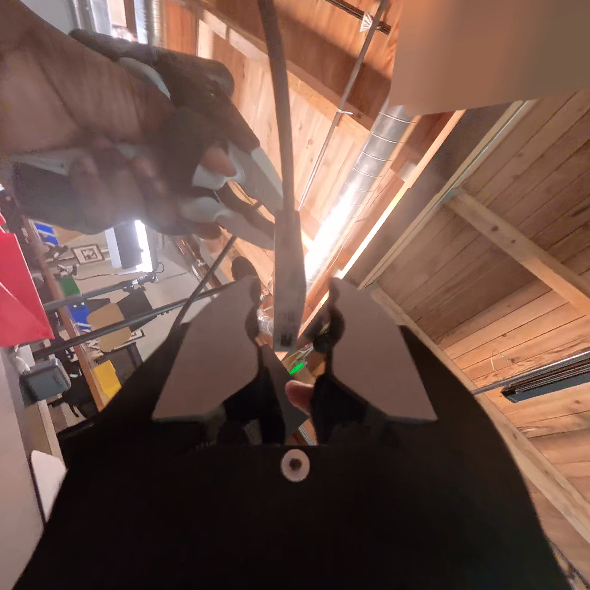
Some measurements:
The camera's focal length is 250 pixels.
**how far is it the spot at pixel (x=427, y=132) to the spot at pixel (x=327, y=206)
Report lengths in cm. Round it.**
About 130 centimeters.

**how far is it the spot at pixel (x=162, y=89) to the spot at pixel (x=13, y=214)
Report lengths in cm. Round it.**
About 316 centimeters.

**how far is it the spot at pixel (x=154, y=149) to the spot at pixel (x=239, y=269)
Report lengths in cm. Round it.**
About 159 centimeters.

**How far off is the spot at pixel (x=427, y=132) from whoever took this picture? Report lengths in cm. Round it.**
About 211 centimeters.

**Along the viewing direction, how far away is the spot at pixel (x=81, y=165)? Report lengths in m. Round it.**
About 0.12 meters.

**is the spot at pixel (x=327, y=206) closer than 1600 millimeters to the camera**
No.

